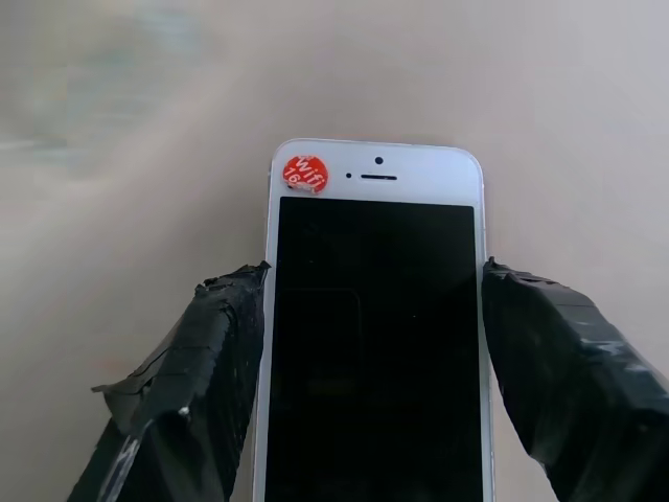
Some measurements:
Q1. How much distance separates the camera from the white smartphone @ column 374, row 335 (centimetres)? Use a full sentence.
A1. Relative to the camera, the white smartphone @ column 374, row 335 sits at a depth of 9.8 centimetres.

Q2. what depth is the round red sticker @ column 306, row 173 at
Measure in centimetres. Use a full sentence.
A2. The image puts the round red sticker @ column 306, row 173 at a depth of 10.8 centimetres.

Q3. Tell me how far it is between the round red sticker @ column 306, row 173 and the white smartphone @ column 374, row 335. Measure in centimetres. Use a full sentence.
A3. The round red sticker @ column 306, row 173 and the white smartphone @ column 374, row 335 are 4.5 centimetres apart.

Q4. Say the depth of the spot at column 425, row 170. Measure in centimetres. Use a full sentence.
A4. Seen from the camera, the spot at column 425, row 170 lies at a depth of 11.1 centimetres.

